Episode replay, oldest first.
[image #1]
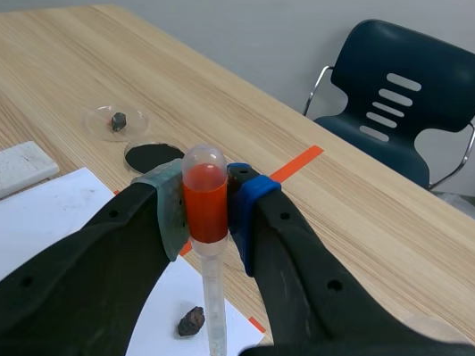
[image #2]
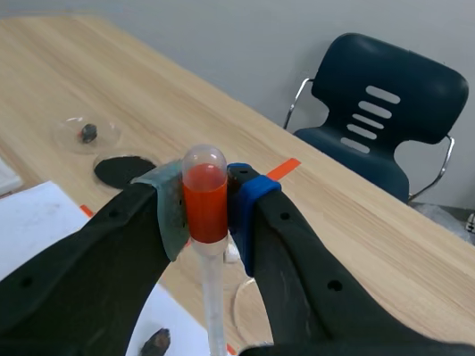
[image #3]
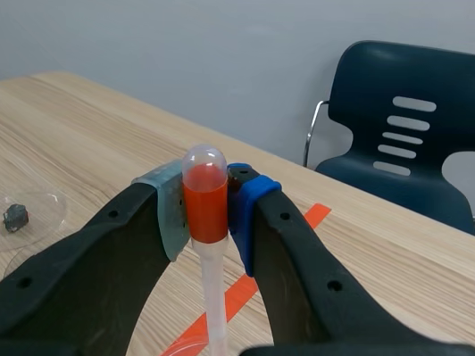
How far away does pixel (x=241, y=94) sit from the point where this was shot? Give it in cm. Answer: 109.7
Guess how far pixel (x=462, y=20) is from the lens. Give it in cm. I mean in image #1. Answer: 109.2
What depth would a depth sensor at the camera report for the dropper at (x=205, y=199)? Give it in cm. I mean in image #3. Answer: 9.8
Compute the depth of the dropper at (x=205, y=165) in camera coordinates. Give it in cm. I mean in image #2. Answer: 8.9
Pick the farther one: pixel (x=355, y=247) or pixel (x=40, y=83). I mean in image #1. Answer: pixel (x=40, y=83)
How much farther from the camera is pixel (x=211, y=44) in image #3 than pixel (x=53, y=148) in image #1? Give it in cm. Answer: 53.8
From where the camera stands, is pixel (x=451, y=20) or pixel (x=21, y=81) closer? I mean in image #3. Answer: pixel (x=21, y=81)
